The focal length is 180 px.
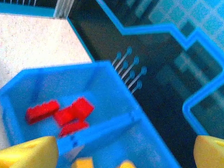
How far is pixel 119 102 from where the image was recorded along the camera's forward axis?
43.4cm

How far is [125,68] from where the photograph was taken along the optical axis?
53.0 centimetres

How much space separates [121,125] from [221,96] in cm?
20.8

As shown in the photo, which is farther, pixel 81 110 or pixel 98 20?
pixel 98 20

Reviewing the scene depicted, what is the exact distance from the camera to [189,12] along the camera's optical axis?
370 mm

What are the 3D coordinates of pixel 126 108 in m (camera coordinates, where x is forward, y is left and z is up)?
(0.418, -0.033, -0.056)

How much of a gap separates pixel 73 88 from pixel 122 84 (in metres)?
0.126

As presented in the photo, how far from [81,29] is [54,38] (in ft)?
0.393

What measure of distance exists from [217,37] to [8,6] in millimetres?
615

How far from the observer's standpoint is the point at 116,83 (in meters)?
0.433

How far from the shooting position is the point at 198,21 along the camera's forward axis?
1.180 ft

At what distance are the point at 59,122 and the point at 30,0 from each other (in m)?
0.459

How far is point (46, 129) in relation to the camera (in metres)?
0.395

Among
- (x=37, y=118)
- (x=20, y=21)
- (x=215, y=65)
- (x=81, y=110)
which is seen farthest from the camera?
(x=20, y=21)

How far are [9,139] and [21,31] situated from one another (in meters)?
0.326

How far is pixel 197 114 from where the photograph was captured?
0.394 m

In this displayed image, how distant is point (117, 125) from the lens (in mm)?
350

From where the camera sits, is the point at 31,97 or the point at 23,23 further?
the point at 23,23

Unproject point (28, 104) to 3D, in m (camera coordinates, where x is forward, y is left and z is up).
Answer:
(0.410, 0.182, -0.045)

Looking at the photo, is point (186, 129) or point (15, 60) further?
point (15, 60)

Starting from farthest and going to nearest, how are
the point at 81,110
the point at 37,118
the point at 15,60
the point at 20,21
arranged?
the point at 20,21, the point at 15,60, the point at 81,110, the point at 37,118

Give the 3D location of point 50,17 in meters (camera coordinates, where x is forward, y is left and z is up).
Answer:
(0.674, 0.228, 0.245)

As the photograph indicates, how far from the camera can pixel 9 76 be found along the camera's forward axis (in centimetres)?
43.4
